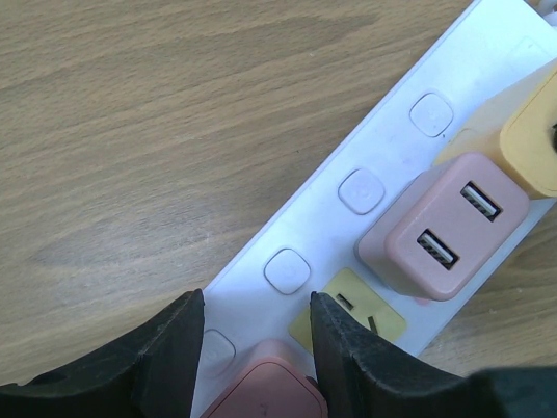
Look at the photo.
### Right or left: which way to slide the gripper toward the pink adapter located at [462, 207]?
right

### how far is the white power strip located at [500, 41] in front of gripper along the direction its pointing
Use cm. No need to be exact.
8

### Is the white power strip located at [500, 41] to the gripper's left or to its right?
right

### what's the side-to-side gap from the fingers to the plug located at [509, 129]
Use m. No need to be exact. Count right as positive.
+0.07

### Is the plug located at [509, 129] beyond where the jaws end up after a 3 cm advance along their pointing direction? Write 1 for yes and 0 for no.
0

